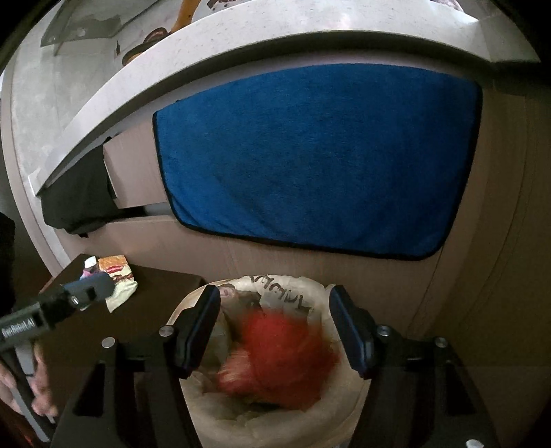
Input: Please tell me the depth of the snack wrapper located at (118,275) as seen from the camera. (in meters) A rough figure will do.
Output: 0.34 metres.
Input: Find the real distance, not the image one, between the red plastic bag located at (279,358) and the snack wrapper located at (118,275). (in meters) A rough figure will do.
Output: 0.35 metres.
Input: Please report the distance between the lens and the dark low table located at (144,310). (in meters) A rough figure will do.
Output: 0.29 metres.
Input: camera distance: the blue towel located at (310,165) less than the spot at (225,260)? (Y/N)
Output: Y.
Input: Give me the direct distance from the dark low table located at (144,310) to the spot at (146,301). (in meters) A rough figure will do.
Output: 0.02 metres.
Input: Not the pixel distance, the real one: how far is the blue towel located at (310,165) from the spot at (119,319), in meters? A rough figure will do.
Output: 0.38 metres.
Input: Give me the range from the camera to the spot at (107,334). (in meters) A rough figure will do.
Output: 0.24 metres.
